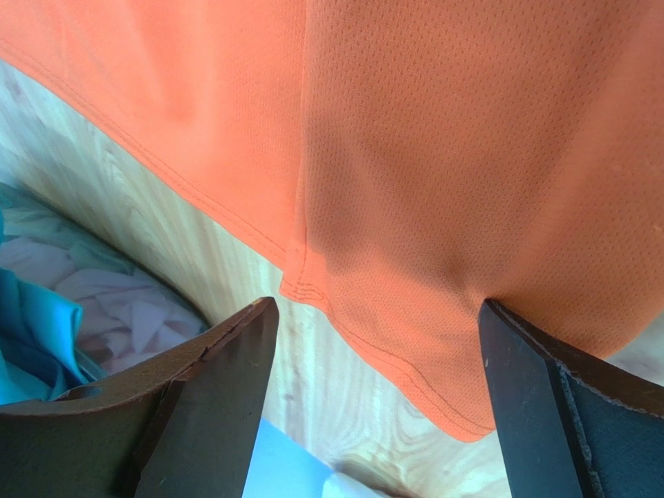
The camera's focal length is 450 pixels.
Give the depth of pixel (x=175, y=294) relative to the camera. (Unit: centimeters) 34.4 centimeters
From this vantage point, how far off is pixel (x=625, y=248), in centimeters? 9.8 centimeters
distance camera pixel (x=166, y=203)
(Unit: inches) 10.2 inches
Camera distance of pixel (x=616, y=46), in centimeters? 7.8 centimeters
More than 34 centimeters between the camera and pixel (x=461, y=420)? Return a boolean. False
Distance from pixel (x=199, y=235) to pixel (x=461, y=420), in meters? 0.168 meters
